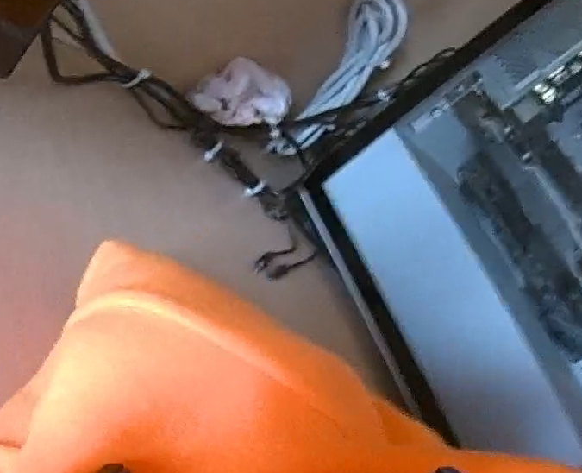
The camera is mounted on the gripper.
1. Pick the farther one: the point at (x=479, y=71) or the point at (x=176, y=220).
point at (x=479, y=71)
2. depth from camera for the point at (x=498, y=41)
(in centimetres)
49.2
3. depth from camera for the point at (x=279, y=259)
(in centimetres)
48.4
